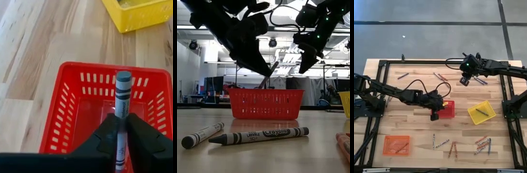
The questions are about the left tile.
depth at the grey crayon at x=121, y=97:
92 mm
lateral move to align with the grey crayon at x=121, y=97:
Left by 2 mm
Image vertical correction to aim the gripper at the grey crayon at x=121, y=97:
Up
